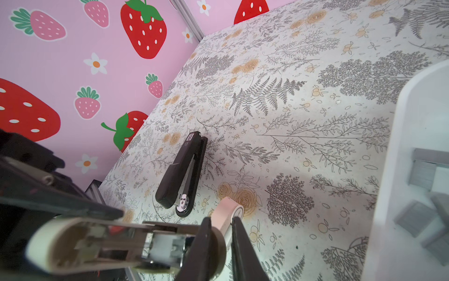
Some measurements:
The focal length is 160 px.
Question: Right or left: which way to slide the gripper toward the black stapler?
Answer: Hmm, left.

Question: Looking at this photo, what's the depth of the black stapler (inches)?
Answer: 10.9 in from the camera.

